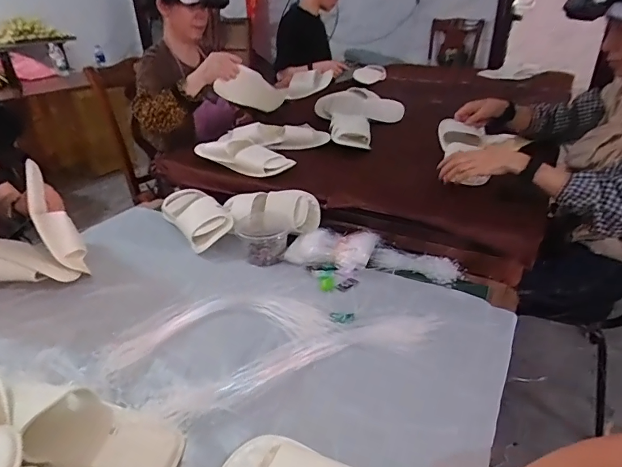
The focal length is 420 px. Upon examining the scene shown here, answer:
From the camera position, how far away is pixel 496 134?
1.22m

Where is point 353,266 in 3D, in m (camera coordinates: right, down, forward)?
(0.087, 0.066, 0.861)

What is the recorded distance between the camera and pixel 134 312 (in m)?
0.77

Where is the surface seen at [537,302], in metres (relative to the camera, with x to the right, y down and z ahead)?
(0.584, 0.177, 1.089)

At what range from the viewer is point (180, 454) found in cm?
52.8

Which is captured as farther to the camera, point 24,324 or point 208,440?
point 24,324

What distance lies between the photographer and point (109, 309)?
0.79 meters

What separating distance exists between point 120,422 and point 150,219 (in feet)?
1.95

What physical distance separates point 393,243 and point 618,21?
61.2 cm

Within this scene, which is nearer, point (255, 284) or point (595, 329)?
point (255, 284)

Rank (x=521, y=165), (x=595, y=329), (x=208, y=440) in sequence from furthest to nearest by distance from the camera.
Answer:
(x=595, y=329), (x=521, y=165), (x=208, y=440)

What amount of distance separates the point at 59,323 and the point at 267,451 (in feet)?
1.57

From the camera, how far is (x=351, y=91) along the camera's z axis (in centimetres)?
151.7

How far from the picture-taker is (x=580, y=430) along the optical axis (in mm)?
1293

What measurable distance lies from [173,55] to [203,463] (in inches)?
52.27

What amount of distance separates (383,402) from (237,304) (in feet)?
1.03

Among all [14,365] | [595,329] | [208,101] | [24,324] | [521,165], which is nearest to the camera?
[14,365]

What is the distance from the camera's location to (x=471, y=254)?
2.751 ft

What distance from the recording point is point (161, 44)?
146.9 cm

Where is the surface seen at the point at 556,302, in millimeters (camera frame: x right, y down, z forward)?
(628, 177, 1081)

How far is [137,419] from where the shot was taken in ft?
1.82

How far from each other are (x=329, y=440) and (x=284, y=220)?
50.8 centimetres
